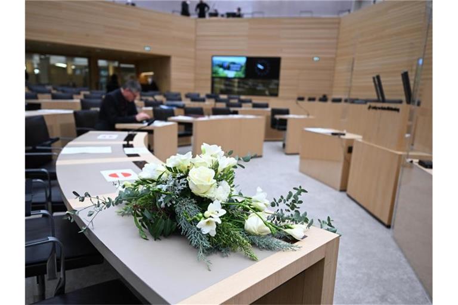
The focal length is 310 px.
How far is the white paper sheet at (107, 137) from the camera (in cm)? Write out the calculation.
Edges: (97, 136), (117, 137)
Real size across the view ≈ 21.6 cm
Size in pixels = √((117 − 97)² + (137 − 136)²) = 20 px
Distance from the camera = focal length × real size ÷ size in pixels = 310 × 21.6 ÷ 20 = 334.8 cm
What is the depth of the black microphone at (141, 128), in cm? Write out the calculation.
Edges: (129, 129), (152, 132)
Real size across the view ≈ 30.8 cm
Size in pixels = √((152 − 129)² + (132 − 129)²) = 23 px
Distance from the camera = focal length × real size ÷ size in pixels = 310 × 30.8 ÷ 23 = 415.1 cm
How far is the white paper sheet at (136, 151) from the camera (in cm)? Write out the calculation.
Edges: (123, 151), (149, 150)
Real size across the view ≈ 21.3 cm
Size in pixels = √((149 − 123)² + (151 − 150)²) = 26 px
Distance from the camera = focal length × real size ÷ size in pixels = 310 × 21.3 ÷ 26 = 254.0 cm
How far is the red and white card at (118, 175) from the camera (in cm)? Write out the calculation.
Edges: (102, 176), (137, 174)
Real size across the view ≈ 20.6 cm
Size in pixels = √((137 − 102)² + (176 − 174)²) = 35 px
Distance from the camera = focal length × real size ÷ size in pixels = 310 × 20.6 ÷ 35 = 182.5 cm
